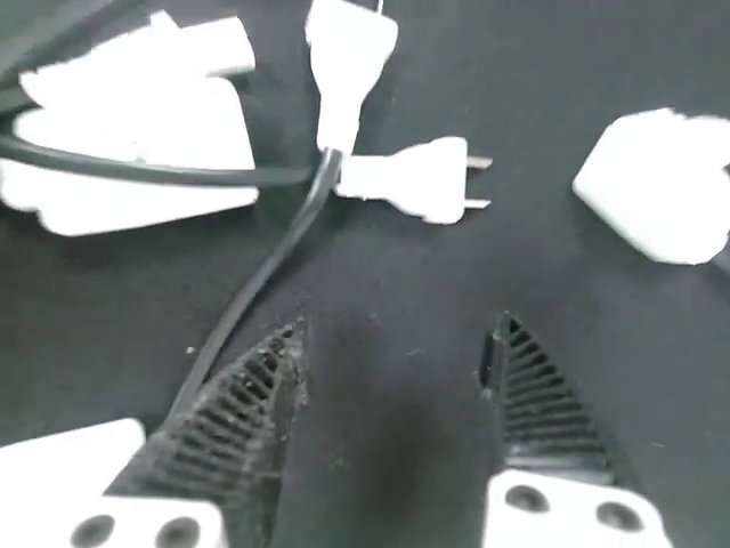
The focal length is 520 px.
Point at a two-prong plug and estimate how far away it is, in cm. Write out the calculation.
Pixel: (415, 183)
Opposite edges: (413, 146), (413, 215)
Size in the image = 215 − 146 = 69 px
Physical size ≈ 2.0 cm
Distance = focal length × physical size ÷ size in the image = 520 × 2.0 ÷ 69 = 15.1 cm
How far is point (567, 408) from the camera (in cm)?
9.5
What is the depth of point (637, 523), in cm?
7.0
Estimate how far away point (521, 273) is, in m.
0.172
